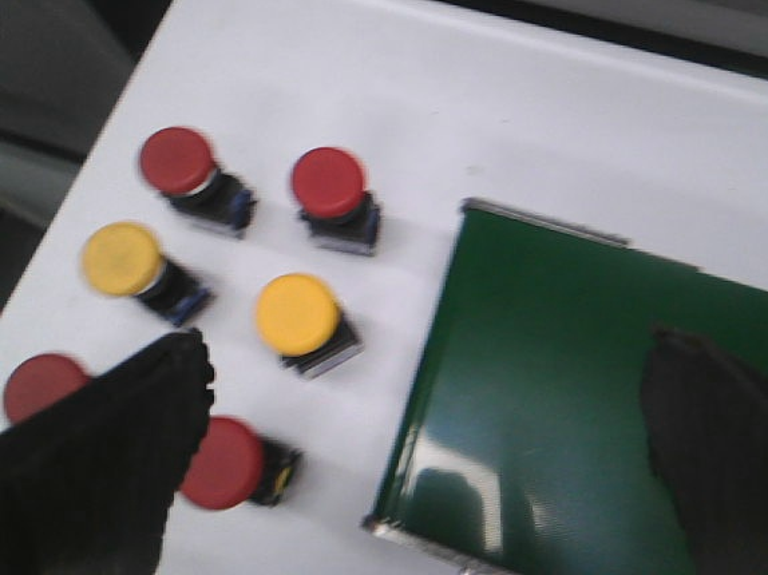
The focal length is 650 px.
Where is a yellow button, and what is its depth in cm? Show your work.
Position in the image: (296, 308)
Endpoints: (256, 314), (339, 314)
Apparent span = 339 - 256 = 83 px
Physical span ≈ 3.7 cm
Depth = focal length · physical span / apparent span = 650 · 3.7 / 83 = 29.0 cm
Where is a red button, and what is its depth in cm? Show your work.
Position in the image: (177, 161)
Endpoints: (145, 176), (207, 145)
Apparent span = √((207 - 145)² + (176 - 145)²) = 69 px
Physical span ≈ 3.3 cm
Depth = focal length · physical span / apparent span = 650 · 3.3 / 69 = 31.1 cm
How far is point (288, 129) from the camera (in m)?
0.414
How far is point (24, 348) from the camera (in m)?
0.367
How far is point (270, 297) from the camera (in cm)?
29.6
